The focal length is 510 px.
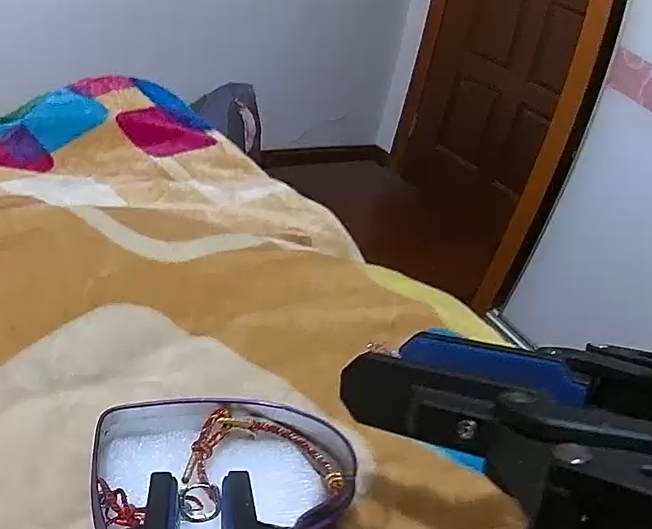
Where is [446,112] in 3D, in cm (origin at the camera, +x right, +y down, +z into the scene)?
(51.1, -62.9, 200.9)

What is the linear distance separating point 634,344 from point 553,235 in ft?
1.040

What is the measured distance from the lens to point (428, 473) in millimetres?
218

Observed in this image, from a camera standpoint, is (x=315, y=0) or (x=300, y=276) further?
(x=315, y=0)

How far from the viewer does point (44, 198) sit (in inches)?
19.17

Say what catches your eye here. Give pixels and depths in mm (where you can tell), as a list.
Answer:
- small silver ring (200,502)
- door (526,8): 1606 mm
- red braided bracelet (299,443)
- purple-rimmed tin (331,523): 167 mm

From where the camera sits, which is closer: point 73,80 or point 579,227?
point 579,227

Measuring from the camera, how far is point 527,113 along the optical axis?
5.661 feet

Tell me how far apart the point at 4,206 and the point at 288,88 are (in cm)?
166.2

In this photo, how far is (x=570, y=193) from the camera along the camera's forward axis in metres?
1.105

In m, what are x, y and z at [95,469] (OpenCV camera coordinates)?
(-0.077, 0.069, 0.150)

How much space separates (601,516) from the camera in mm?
58

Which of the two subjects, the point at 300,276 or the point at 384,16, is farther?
the point at 384,16

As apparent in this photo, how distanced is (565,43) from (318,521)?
184.8cm

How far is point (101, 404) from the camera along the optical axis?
211 millimetres

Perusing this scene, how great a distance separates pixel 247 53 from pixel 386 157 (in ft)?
2.943

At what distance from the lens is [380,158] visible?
2332mm

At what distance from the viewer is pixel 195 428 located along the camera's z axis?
0.622ft
